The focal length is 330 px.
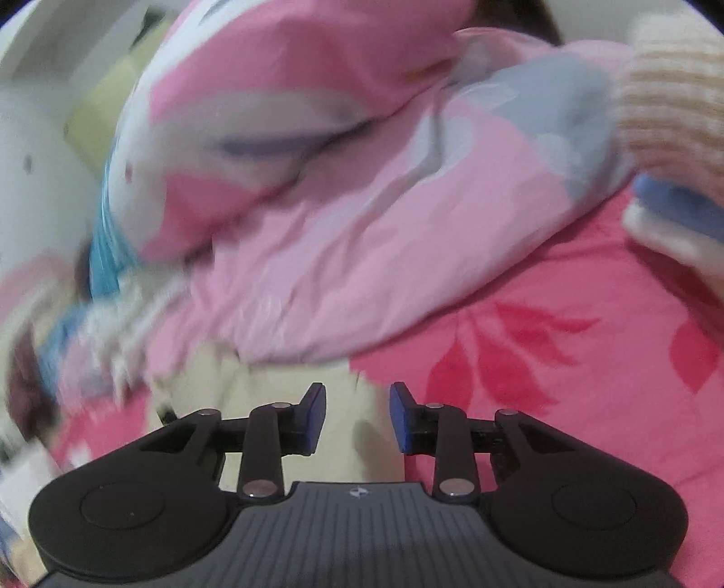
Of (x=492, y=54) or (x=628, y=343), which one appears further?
(x=492, y=54)

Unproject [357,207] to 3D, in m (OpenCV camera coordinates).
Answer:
(-0.001, -0.098, 0.318)

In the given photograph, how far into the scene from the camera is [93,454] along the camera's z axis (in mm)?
461

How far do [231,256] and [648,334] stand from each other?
0.466 metres

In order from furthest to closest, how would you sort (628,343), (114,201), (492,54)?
1. (114,201)
2. (492,54)
3. (628,343)

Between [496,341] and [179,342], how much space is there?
1.235 feet

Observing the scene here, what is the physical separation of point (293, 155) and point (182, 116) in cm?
14.9

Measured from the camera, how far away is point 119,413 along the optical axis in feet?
1.645

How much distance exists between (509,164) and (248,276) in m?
0.296

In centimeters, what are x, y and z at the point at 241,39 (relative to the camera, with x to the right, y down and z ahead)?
(-11.6, -26.7, 24.1)

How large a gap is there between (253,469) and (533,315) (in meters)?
0.212

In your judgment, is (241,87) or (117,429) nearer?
(241,87)

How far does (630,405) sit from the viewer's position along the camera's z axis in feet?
0.451

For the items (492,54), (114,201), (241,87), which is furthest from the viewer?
(114,201)

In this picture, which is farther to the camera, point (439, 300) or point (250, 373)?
point (250, 373)

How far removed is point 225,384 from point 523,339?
9.69 inches

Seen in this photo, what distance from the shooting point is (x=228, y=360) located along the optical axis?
0.311 meters

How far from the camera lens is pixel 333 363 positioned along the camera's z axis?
11.36 inches

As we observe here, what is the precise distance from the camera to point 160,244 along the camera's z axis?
0.502 m

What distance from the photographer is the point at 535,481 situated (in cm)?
5.3

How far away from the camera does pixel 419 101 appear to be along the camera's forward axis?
0.331 meters

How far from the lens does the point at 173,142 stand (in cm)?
33.6

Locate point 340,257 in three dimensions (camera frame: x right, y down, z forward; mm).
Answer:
(-16, -46, 302)
